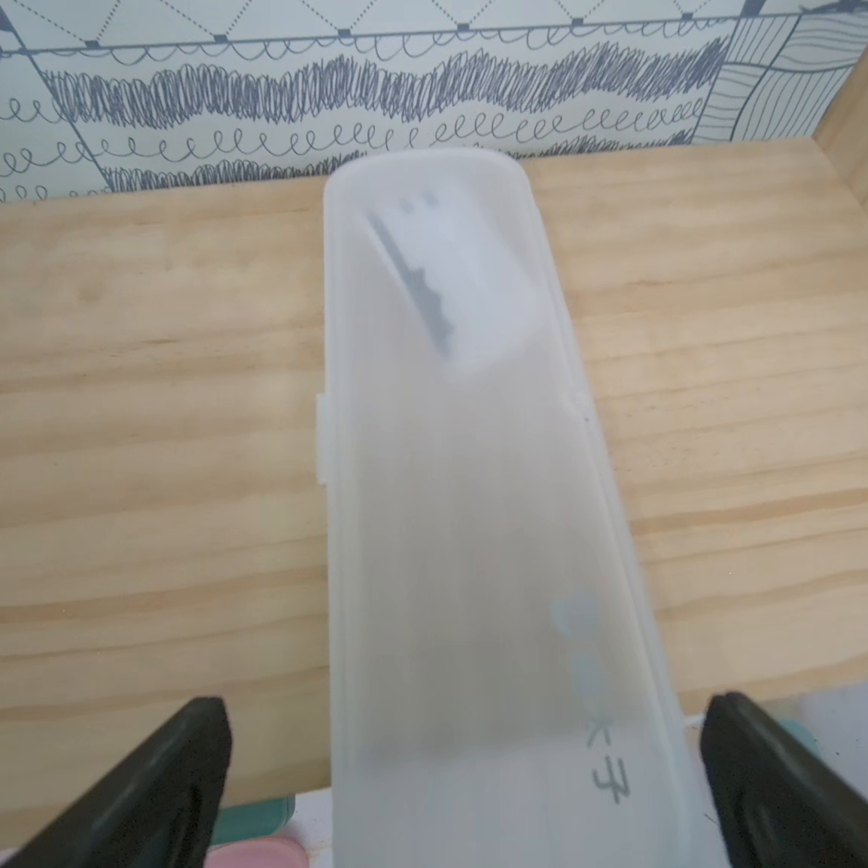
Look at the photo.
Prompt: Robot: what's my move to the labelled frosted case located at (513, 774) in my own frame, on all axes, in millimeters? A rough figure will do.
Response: Right: 9 mm / down: 13 mm / back: 1 mm

